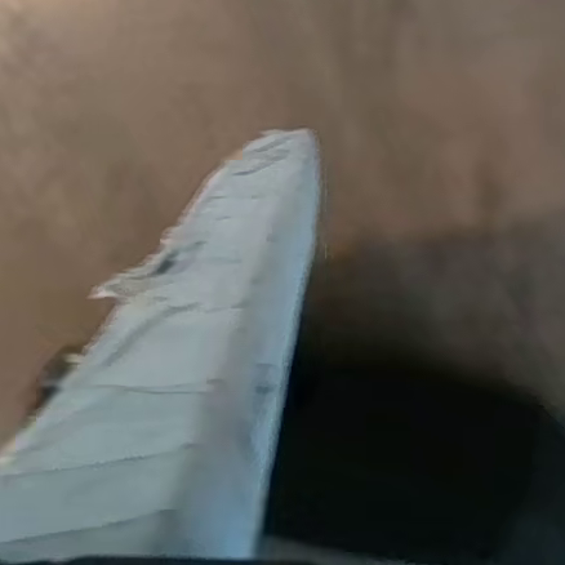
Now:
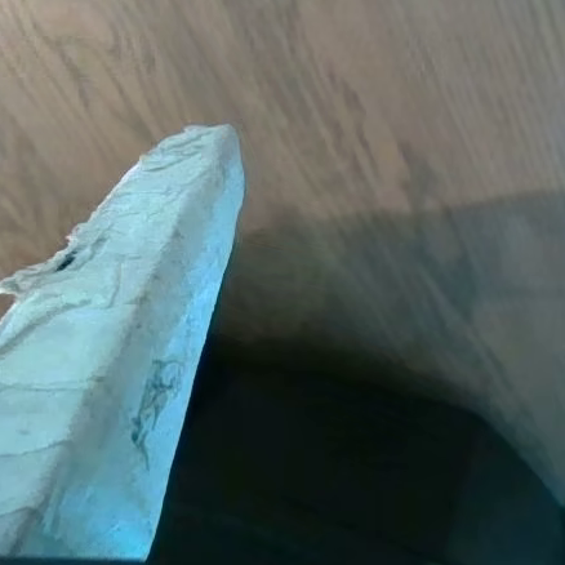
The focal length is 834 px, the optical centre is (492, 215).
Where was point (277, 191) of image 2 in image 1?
[366, 213]
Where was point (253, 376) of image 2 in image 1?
[345, 379]
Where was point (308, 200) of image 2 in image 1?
[395, 221]
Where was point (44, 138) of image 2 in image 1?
[169, 179]
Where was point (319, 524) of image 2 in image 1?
[430, 483]
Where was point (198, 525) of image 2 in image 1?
[336, 481]
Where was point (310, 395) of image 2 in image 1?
[398, 391]
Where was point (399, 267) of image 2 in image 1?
[471, 277]
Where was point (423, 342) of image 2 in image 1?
[489, 345]
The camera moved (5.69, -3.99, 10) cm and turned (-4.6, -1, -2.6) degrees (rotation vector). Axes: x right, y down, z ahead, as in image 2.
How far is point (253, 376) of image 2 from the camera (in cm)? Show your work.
Match in image 1: (345, 379)
Lens distortion: small
Corrected for the turn = (345, 379) rotated by (4.6, 1, 2.6) degrees = (356, 304)
Parallax in x = 356 - 253 = 103 px
Pixels from centre = 356 - 492 = -136 px
Depth = (focal length · move right - pixels from centre · move ahead) / parallax = (834 · 5.69 - (-136) · 10) / 103 = (4745.46 - (-1360)) / 103 = 6105.46 / 103 = 59.3 cm
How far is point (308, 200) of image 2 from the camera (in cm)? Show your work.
Match in image 1: (395, 221)
Lens distortion: small
Corrected for the turn = (395, 221) rotated by (4.6, 1, 2.6) degrees = (411, 150)
Parallax in x = 411 - 308 = 103 px
Pixels from centre = 411 - 492 = -81 px
Depth = (focal length · move right - pixels from centre · move ahead) / parallax = (834 · 5.69 - (-81) · 10) / 103 = (4745.46 - (-810)) / 103 = 5555.46 / 103 = 53.9 cm
